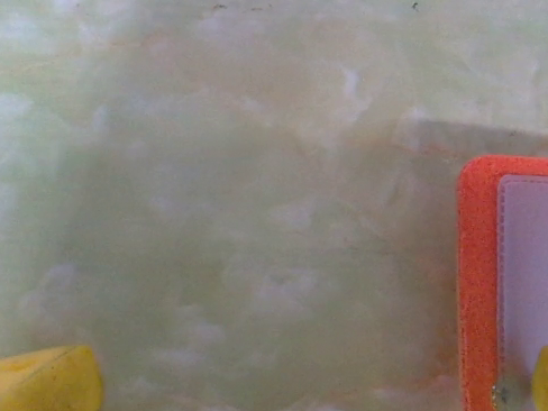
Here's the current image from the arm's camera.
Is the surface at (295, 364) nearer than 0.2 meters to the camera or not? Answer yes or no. Yes.
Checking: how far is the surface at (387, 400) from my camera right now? 0.107 meters.
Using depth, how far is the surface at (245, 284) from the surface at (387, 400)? 0.046 meters.
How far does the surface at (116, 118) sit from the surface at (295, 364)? 0.070 meters.
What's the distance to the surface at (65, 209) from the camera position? 0.099 meters.
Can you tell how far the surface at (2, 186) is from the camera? 0.098 meters.
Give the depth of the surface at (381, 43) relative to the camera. 0.112 meters.
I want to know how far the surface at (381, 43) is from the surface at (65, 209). 0.086 meters.
